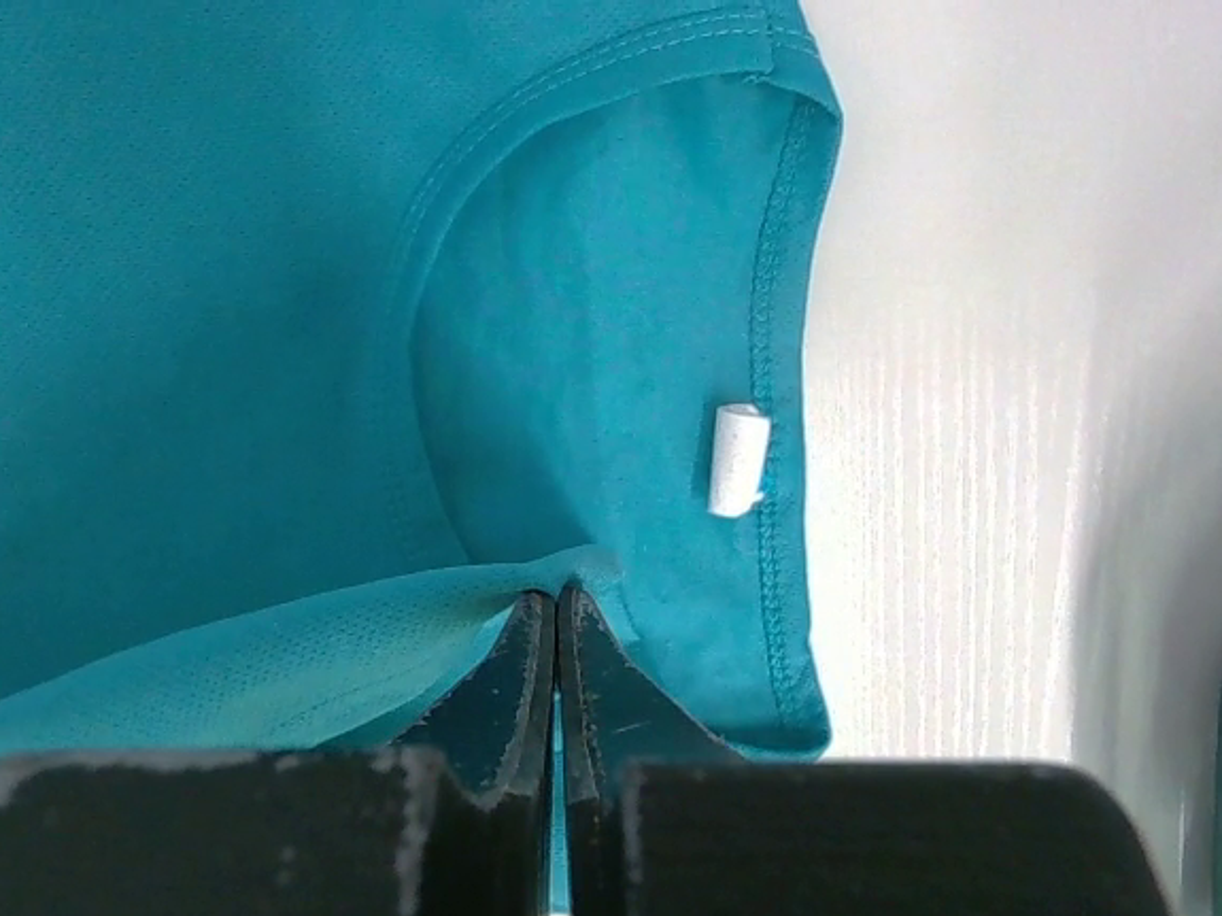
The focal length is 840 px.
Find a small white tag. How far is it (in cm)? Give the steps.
Position in the image: (740, 426)
Edges: (734, 518), (744, 403)
Span in the image = sqrt((744 - 734)**2 + (518 - 403)**2) = 115 px
Physical span ~ 2.8 cm
Distance = focal length * physical span / span in the image = 840 * 2.8 / 115 = 20.5 cm
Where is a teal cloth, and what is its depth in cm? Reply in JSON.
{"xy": [311, 330], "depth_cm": 19.7}
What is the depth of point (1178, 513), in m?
0.24
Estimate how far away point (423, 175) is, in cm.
18.8
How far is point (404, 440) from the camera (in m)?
0.20
